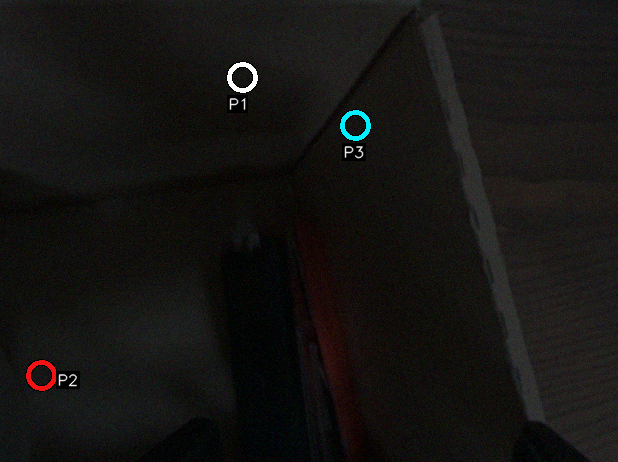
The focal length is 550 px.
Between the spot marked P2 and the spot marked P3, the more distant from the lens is the spot marked P2.
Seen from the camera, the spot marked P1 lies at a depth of 11.7 centimeters.
